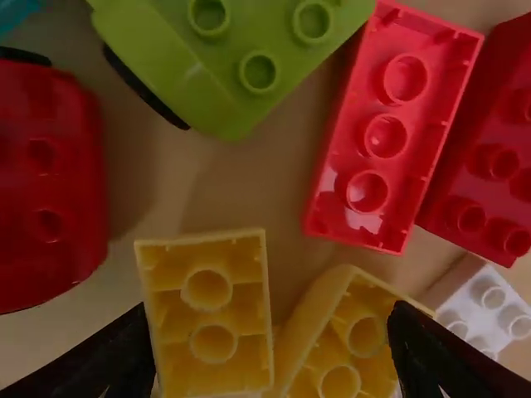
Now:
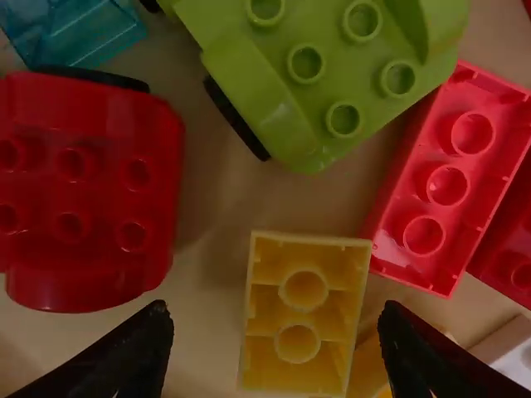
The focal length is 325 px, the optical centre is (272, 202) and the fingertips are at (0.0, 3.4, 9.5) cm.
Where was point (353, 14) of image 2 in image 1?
out of view
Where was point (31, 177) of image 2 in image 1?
out of view
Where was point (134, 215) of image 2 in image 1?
[47, 202]
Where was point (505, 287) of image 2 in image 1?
[453, 234]
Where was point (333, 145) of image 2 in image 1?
[253, 103]
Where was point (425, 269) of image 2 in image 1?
[374, 227]
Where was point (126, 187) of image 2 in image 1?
[33, 172]
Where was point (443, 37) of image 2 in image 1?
out of view
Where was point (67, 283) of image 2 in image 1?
out of view
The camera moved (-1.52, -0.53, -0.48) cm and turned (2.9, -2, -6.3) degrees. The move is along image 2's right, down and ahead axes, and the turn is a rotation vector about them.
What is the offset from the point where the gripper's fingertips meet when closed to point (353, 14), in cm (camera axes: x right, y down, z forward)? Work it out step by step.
Match in image 1: out of view, so can't triangulate
Depth by eye: about 7.8 cm
Right of the camera = (x - centre x) * depth / focal length = (353 - 272) * 7.8 / 325 = 1.9 cm
Down from the camera = (y - centre y) * depth / focal length = (14 - 202) * 7.8 / 325 = -4.5 cm
Offset = (right, down, depth) - fingertips = (1.9, -4.5, 7.8) - (0.0, 3.4, 9.5) = (1.9, -7.9, -1.7) cm
Would closing now pinch that exact spot? no
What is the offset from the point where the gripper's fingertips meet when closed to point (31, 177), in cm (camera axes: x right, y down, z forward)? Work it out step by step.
Match in image 1: out of view, so can't triangulate
Depth by eye: about 7.8 cm
Right of the camera = (x - centre x) * depth / focal length = (31 - 272) * 7.8 / 325 = -5.8 cm
Down from the camera = (y - centre y) * depth / focal length = (177 - 202) * 7.8 / 325 = -0.6 cm
Offset = (right, down, depth) - fingertips = (-5.8, -0.6, 7.8) - (0.0, 3.4, 9.5) = (-5.8, -4.0, -1.7) cm
Would closing now pinch that exact spot? no
